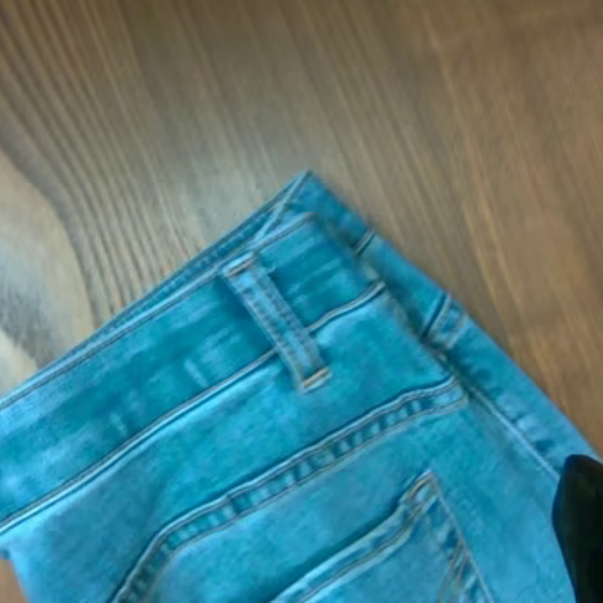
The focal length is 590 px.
**How far ahead of the fingertips is the denim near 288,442, measured along the gripper's pointing direction (metres)? Reply in plain English.**
In the gripper's forward direction, the gap from the tips to the denim measures 0.127 m.

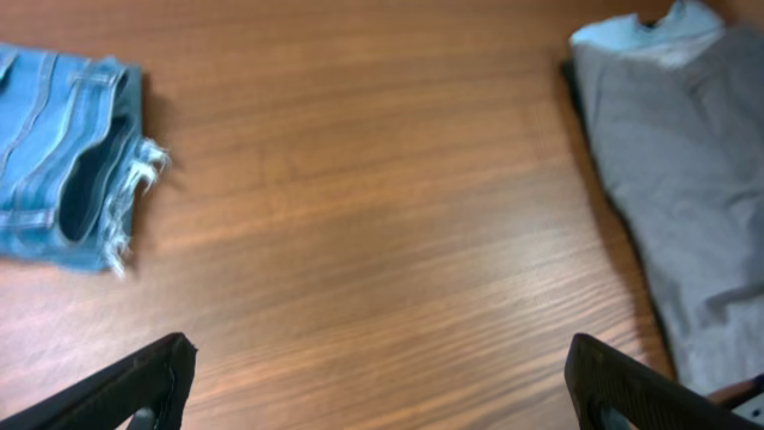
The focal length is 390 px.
**How far ahead of the fingertips is the denim near 78,154, measured along the gripper's pointing direction (metres)? Reply in plain English.**
In the gripper's forward direction, the gap from the tips to the denim near 78,154 measures 0.256 m.

